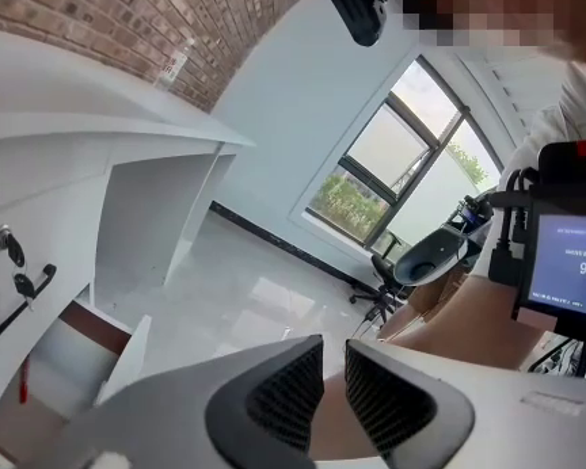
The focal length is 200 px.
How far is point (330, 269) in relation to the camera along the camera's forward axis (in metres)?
2.23

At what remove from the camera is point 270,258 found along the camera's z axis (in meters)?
1.82

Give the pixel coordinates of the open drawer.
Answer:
(76, 357)

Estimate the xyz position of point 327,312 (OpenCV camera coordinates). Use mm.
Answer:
(261, 622, 1537)

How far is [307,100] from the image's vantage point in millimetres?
1619

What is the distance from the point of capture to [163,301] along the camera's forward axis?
860 mm

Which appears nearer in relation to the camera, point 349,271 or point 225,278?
point 225,278

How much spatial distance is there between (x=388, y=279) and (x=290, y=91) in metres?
1.93

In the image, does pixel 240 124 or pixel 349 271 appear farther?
pixel 349 271

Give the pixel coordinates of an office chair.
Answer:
(422, 259)

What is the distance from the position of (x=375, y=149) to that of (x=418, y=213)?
3.386 feet

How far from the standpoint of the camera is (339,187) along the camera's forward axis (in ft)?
7.31

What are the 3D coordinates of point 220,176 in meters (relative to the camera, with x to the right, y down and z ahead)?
(-0.382, -0.299, 1.050)

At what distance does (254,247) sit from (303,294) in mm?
610

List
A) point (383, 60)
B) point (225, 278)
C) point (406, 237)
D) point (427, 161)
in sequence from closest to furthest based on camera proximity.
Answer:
point (225, 278), point (383, 60), point (427, 161), point (406, 237)

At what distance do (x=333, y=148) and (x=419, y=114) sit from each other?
1.27 m

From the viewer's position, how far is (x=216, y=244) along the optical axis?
1.53 m

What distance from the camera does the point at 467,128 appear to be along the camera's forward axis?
1932mm

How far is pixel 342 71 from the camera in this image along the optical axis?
59.31 inches
